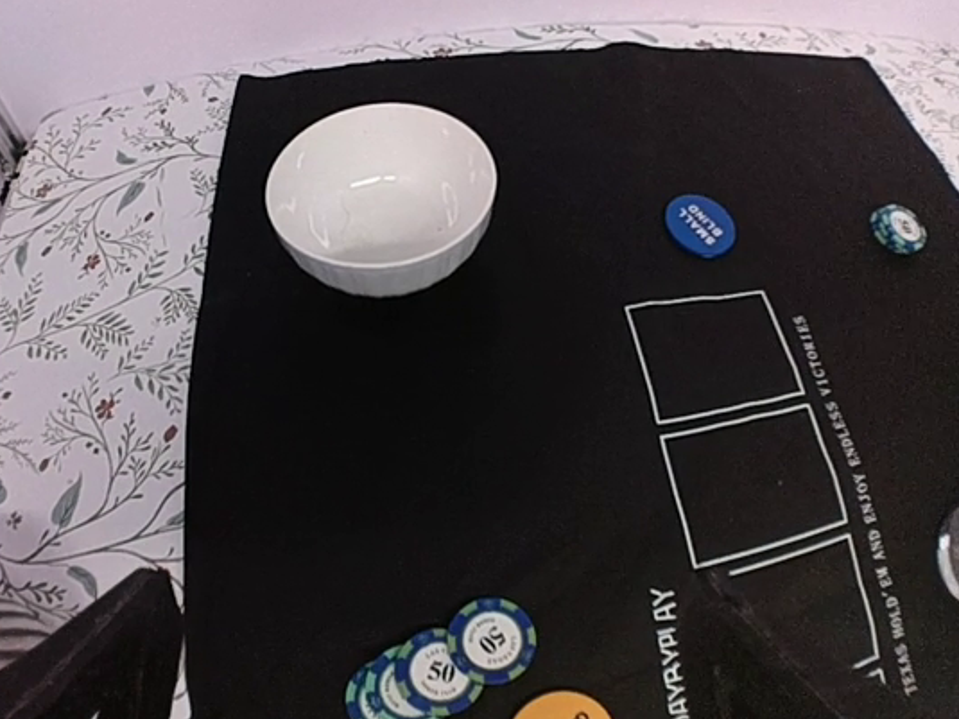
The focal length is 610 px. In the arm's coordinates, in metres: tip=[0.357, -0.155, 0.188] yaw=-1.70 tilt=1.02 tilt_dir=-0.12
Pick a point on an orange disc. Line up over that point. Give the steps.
Orange disc: pixel (561, 712)
Going straight down, the gripper lands at: (439, 638)
Error right in the image ≈ 0.054 m
Error up in the image ≈ -0.036 m
Image right, in the arm's axes = (cos(yaw), sin(yaw)) = (cos(-1.70), sin(-1.70)) = (-0.129, -0.992)
Image up, in the arm's axes = (-sin(yaw), cos(yaw)) = (0.992, -0.129)
Move = error right × image right + error up × image up = 0.054 × (-0.129, -0.992) + (-0.036) × (0.992, -0.129) = (-0.043, -0.049) m
Target = tip + move = (0.357, -0.155) + (-0.043, -0.049) = (0.314, -0.204) m
Length of the move = √((-0.043)² + (-0.049)²) = 0.065 m
Lined up before the move (within 0.02 m)? 0.065 ≥ 0.02, so no
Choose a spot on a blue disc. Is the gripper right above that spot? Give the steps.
Blue disc: pixel (701, 226)
Going straight down, the gripper lands at: (439, 638)
Error right in the image ≈ 0.170 m
Error up in the image ≈ 0.228 m
Image right, in the arm's axes = (cos(yaw), sin(yaw)) = (cos(-1.70), sin(-1.70)) = (-0.129, -0.992)
Image up, in the arm's axes = (-sin(yaw), cos(yaw)) = (0.992, -0.129)
Move = error right × image right + error up × image up = 0.170 × (-0.129, -0.992) + 0.228 × (0.992, -0.129) = (0.204, -0.198) m
Target = tip + move = (0.357, -0.155) + (0.204, -0.198) = (0.561, -0.353) m
Length of the move = √(0.204² + (-0.198)²) = 0.284 m
Lined up (within 0.02 m)? 0.284 ≥ 0.02, so no
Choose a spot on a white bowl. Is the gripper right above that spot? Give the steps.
White bowl: pixel (382, 192)
Going straight down, the gripper lands at: (439, 638)
Error right in the image ≈ -0.029 m
Error up in the image ≈ 0.239 m
Image right, in the arm's axes = (cos(yaw), sin(yaw)) = (cos(-1.70), sin(-1.70)) = (-0.129, -0.992)
Image up, in the arm's axes = (-sin(yaw), cos(yaw)) = (0.992, -0.129)
Move = error right × image right + error up × image up = -0.029 × (-0.129, -0.992) + 0.239 × (0.992, -0.129) = (0.241, -0.002) m
Target = tip + move = (0.357, -0.155) + (0.241, -0.002) = (0.598, -0.157) m
Length of the move = √(0.241² + (-0.002)²) = 0.241 m
Lined up (within 0.02 m)? 0.241 ≥ 0.02, so no
